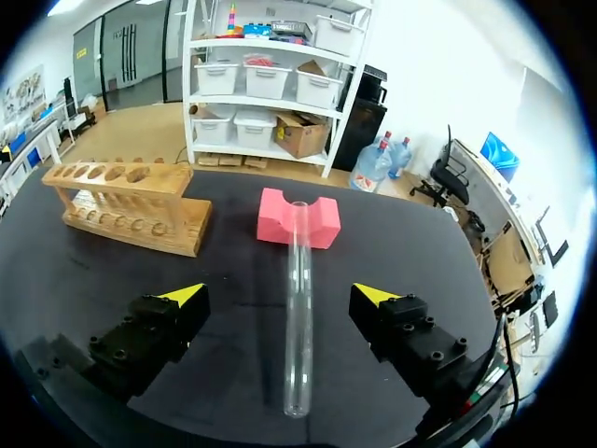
Of the rack at pixel <126, 201> and the spot at <163, 76>, the one in front from the camera's view is the rack at pixel <126, 201>.
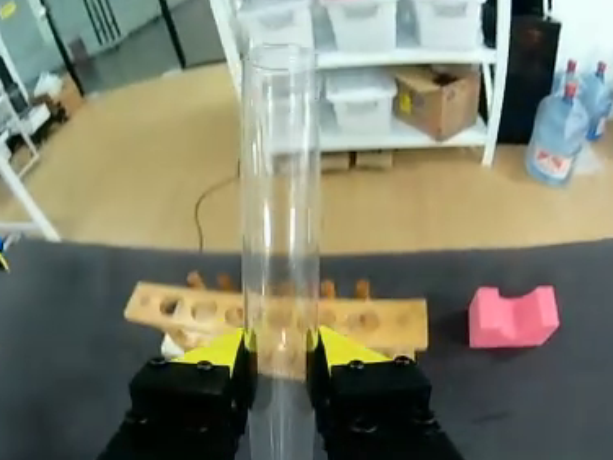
Of the spot at <423, 217> and the rack at pixel <377, 328>, the one in front from the camera's view is the rack at pixel <377, 328>.
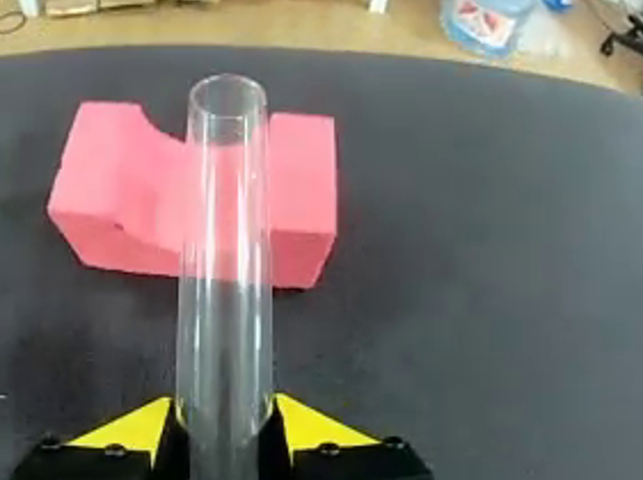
Of the spot at <291, 92> and the block at pixel <138, 190>, the one in front from the camera's view is the block at pixel <138, 190>.
